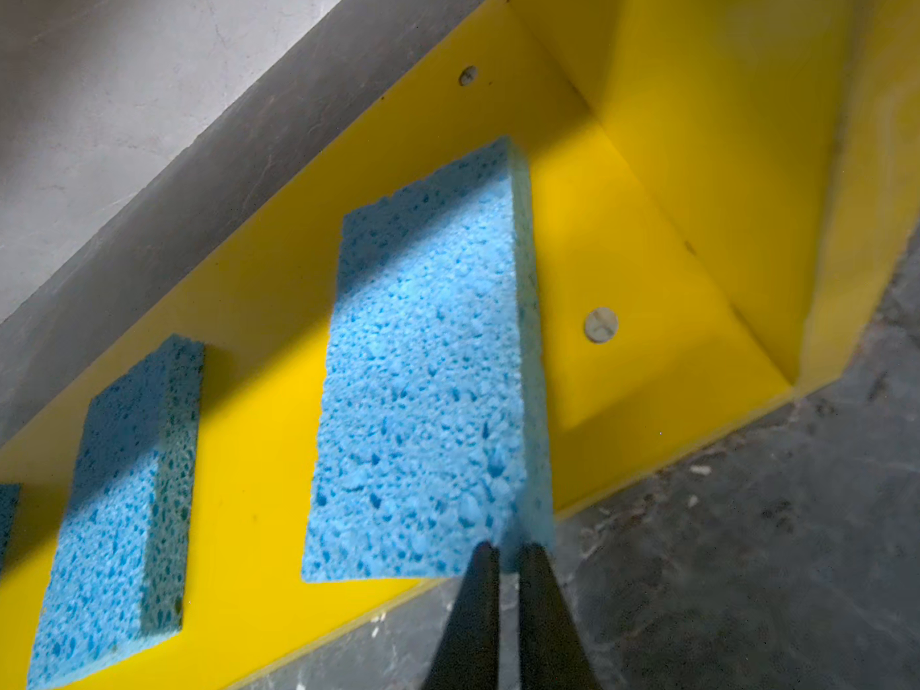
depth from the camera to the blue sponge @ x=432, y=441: 12 cm
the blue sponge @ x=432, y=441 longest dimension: 11 cm
